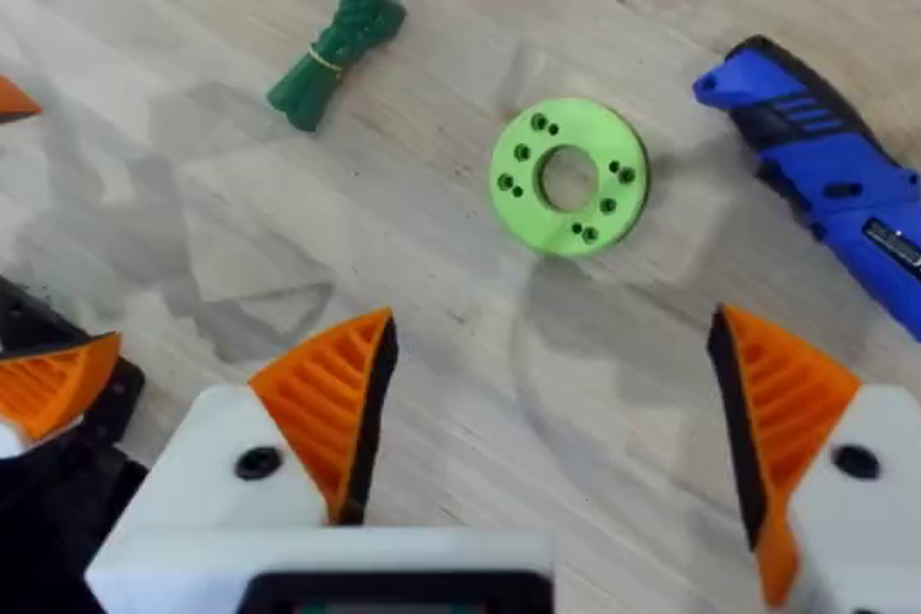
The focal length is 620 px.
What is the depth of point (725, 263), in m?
0.363
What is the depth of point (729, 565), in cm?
39.9
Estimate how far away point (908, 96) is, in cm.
32.9
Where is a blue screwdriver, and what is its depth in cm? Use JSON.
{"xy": [858, 195], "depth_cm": 30.7}
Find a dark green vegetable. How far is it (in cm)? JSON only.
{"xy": [336, 62], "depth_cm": 36.7}
